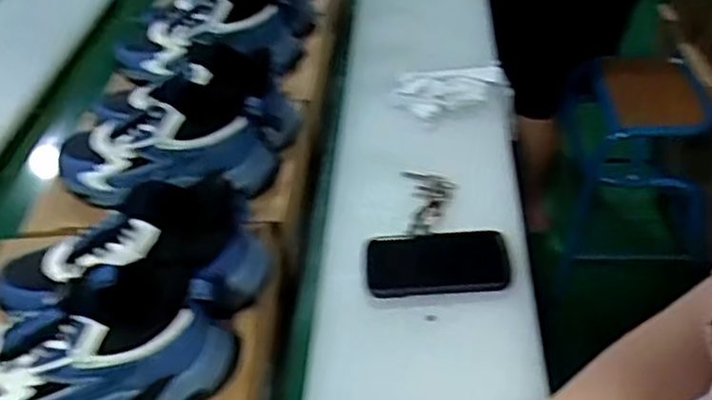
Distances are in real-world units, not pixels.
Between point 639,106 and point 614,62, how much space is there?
1.244ft

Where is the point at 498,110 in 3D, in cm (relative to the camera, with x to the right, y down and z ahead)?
(22.0, -13.8, 108.6)

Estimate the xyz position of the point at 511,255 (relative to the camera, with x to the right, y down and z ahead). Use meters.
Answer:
(0.181, 0.065, 0.816)

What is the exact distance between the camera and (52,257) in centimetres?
67.1

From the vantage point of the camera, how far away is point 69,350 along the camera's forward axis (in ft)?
1.835

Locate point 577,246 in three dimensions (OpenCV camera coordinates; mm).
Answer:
(592, 123, 1877)

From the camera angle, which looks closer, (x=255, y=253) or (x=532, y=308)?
(x=255, y=253)

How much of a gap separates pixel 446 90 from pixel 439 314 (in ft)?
1.358

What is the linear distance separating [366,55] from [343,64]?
47 mm

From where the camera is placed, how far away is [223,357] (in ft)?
2.067

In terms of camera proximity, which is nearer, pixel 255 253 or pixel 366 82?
pixel 255 253

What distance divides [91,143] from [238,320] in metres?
0.303

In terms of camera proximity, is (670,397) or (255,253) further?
(255,253)

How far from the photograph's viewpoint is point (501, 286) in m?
0.784

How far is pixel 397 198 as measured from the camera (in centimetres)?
90.3

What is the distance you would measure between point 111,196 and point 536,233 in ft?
4.196

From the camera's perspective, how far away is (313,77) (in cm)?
99.5

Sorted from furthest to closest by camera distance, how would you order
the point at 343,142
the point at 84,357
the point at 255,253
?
the point at 343,142 → the point at 255,253 → the point at 84,357

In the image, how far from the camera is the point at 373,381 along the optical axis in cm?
71.5

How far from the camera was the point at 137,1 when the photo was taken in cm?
157.6

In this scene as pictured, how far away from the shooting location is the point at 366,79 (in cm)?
117.0

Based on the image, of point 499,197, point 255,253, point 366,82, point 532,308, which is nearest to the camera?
point 255,253

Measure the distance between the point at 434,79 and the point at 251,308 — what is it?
1.791ft
